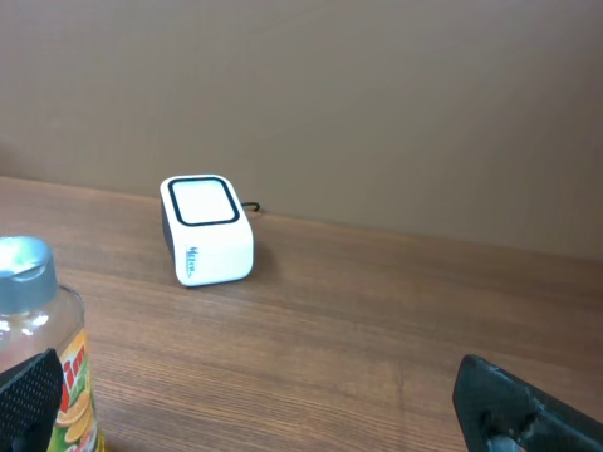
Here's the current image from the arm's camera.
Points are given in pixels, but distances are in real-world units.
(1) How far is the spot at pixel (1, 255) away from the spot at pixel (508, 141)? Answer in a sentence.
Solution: A string stretched from the spot at pixel (1, 255) to the spot at pixel (508, 141) would measure 58.7 centimetres.
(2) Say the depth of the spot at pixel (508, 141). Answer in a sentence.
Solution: Measured from the camera, the spot at pixel (508, 141) is 57.1 centimetres away.
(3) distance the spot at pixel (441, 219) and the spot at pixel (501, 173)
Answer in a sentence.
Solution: The spot at pixel (441, 219) and the spot at pixel (501, 173) sit about 9.9 centimetres from each other.
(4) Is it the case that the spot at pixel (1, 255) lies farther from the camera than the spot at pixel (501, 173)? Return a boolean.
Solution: false
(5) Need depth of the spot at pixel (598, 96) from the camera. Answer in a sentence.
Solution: In this image, the depth of the spot at pixel (598, 96) is roughly 53.9 centimetres.
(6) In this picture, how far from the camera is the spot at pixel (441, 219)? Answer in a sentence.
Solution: The depth at the spot at pixel (441, 219) is 62.6 centimetres.
